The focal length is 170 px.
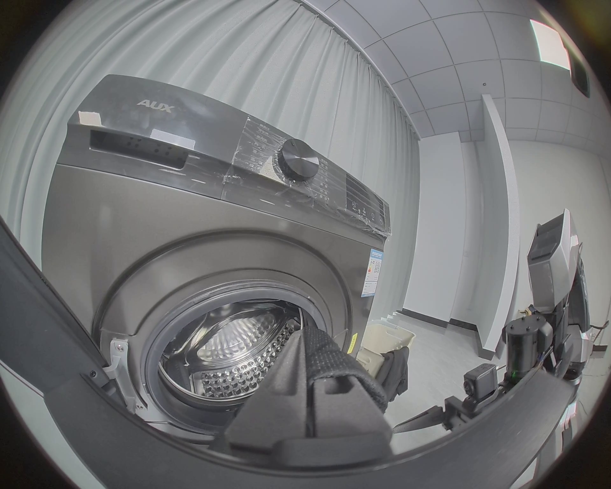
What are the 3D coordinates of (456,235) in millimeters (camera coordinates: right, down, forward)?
(2035, -105, 1742)

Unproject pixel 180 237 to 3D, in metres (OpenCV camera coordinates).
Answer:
(-0.130, -0.006, 0.148)

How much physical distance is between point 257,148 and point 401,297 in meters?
2.44

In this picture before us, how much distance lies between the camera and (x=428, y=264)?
1.96 meters

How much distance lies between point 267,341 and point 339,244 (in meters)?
0.48

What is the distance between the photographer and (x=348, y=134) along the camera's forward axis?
43.09 inches

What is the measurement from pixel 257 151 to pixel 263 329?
1.890ft

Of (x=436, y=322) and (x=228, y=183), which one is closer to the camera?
(x=228, y=183)

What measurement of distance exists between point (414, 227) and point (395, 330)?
70.41 inches

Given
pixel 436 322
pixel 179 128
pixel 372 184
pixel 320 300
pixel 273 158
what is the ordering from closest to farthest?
pixel 179 128 → pixel 273 158 → pixel 320 300 → pixel 372 184 → pixel 436 322

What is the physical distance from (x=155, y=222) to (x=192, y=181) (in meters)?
0.06

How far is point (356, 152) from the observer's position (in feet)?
3.80

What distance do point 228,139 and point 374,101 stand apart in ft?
6.58

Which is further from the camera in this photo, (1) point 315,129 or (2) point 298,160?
(1) point 315,129

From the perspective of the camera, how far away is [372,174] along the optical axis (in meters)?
1.30

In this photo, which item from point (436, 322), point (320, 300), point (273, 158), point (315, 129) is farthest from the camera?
point (436, 322)

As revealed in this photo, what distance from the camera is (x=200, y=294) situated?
0.17 m

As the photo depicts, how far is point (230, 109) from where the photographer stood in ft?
0.53

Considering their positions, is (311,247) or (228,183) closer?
(228,183)

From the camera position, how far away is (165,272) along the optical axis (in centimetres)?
14.8

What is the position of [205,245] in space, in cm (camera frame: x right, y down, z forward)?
(-11.3, 0.3, 17.2)

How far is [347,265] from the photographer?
311 millimetres

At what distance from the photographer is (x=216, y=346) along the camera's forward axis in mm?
443
